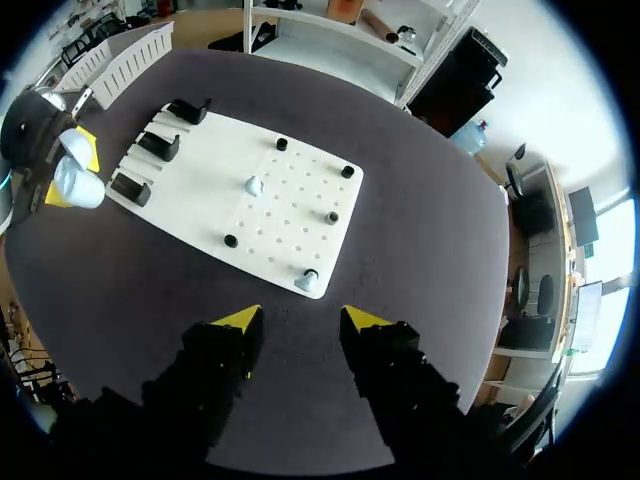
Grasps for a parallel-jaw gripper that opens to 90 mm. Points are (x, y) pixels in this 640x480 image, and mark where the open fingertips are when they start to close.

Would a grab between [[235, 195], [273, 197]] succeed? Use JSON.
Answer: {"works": true}

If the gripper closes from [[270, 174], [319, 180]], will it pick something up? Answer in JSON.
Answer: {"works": false, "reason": "misses"}

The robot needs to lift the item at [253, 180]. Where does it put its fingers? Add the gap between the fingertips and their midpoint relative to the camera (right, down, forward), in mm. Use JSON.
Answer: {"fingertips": [[236, 199], [271, 194]], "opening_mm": 35, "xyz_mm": [-52, -36, 199]}

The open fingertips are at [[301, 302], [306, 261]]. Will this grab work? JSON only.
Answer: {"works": true}

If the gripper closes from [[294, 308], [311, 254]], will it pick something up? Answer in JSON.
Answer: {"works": true}

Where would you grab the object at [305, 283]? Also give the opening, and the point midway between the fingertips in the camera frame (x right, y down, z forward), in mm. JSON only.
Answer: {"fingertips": [[299, 262], [302, 301]], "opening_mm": 36, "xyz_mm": [-6, 45, 190]}

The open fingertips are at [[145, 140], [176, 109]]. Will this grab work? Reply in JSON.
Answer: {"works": false, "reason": "slips"}

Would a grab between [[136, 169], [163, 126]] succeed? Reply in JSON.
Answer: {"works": true}

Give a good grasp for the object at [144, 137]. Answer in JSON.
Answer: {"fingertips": [[153, 166], [173, 138]]}

